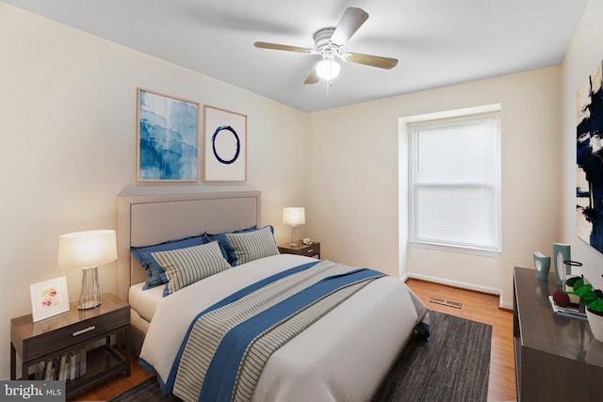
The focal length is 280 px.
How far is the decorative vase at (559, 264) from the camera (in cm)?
194.6
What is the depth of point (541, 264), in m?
2.03
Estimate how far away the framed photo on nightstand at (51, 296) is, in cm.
193.9
